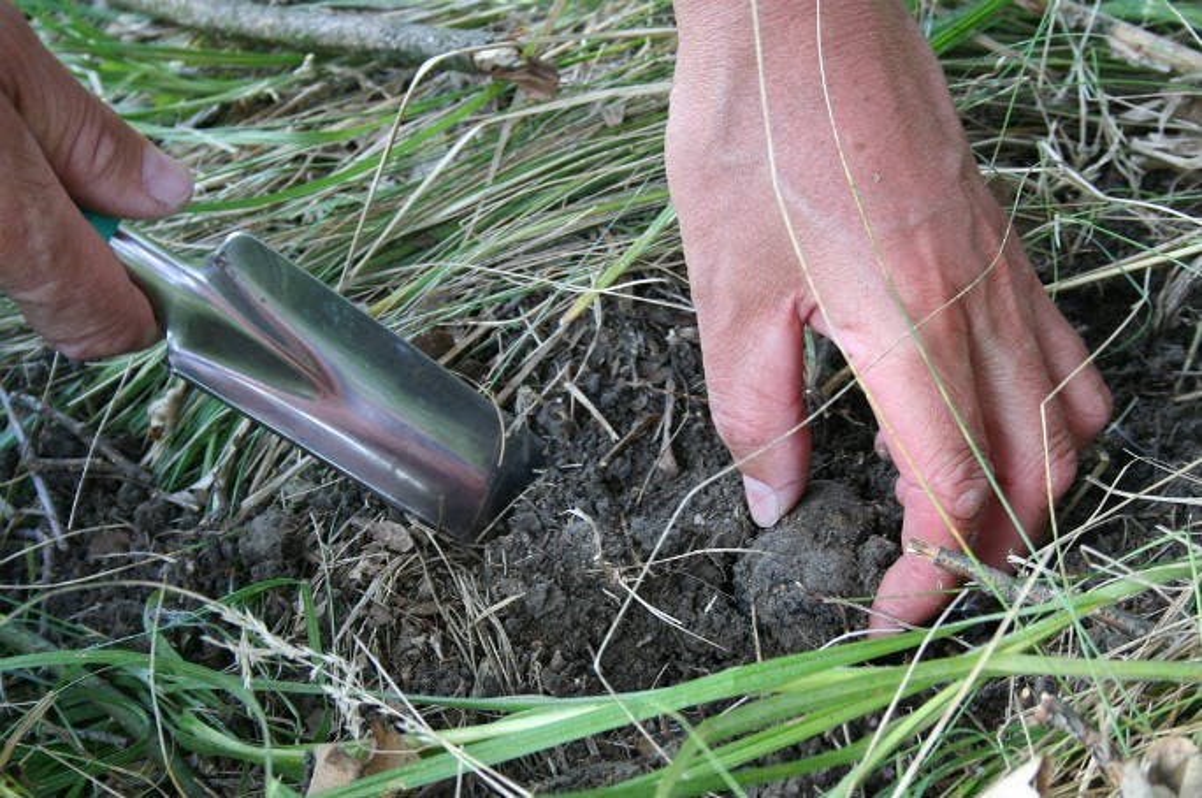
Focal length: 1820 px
The twig @ 1020,586 has a width of 0.6 cm.
From the image, the width of the clump of dirt @ 814,568 is estimated at 5.2 cm.
A string stretched from the clump of dirt @ 814,568 to the metal trowel @ 331,380 would measure 17.6 cm.
The camera sees the twig @ 1020,586 at a depth of 50.0 cm.
